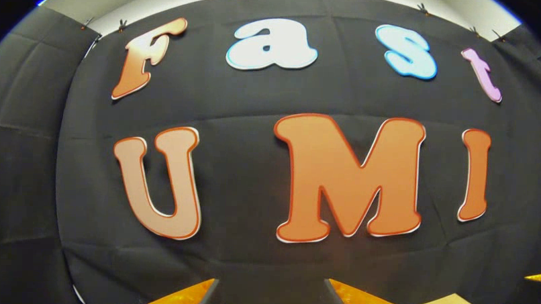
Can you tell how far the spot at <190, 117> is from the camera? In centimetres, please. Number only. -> 47.1
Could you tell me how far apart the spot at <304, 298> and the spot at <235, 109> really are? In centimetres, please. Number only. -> 53.5
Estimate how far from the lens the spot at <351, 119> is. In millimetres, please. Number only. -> 425
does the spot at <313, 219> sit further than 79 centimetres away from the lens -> No
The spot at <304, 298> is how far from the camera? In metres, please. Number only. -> 0.406
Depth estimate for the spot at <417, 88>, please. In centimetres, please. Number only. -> 41.4
